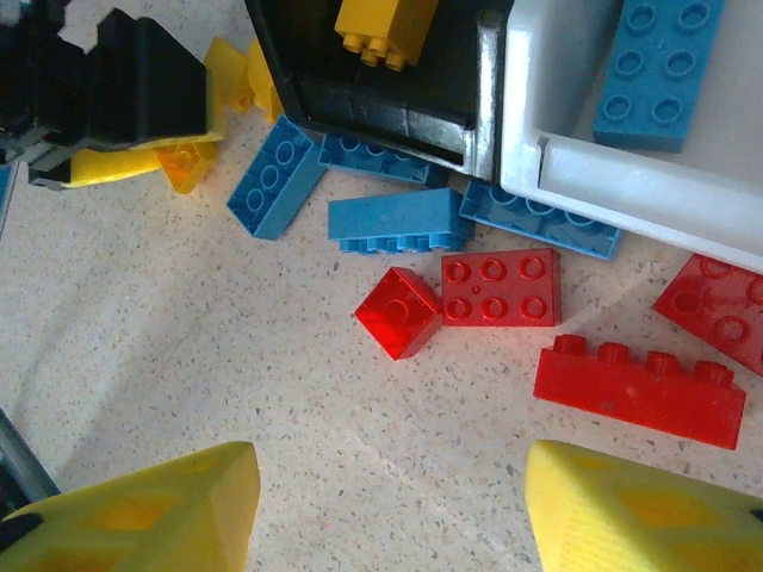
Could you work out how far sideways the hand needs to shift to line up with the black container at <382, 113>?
left 0.3 centimeters
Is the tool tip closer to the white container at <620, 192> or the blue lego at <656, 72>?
the white container
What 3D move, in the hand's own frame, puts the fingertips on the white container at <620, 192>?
right 7.8 centimeters / up 3.3 centimeters / forward 8.6 centimeters
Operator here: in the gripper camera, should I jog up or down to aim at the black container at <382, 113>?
up
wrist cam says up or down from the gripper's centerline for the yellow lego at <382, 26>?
up
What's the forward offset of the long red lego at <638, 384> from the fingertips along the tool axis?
roughly 6.1 centimeters
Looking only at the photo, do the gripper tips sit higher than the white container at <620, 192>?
no
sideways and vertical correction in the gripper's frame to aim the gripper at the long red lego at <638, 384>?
right 8.6 centimeters / down 2.7 centimeters
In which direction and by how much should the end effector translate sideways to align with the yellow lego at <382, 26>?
left 0.3 centimeters
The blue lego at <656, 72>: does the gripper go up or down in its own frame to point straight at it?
up
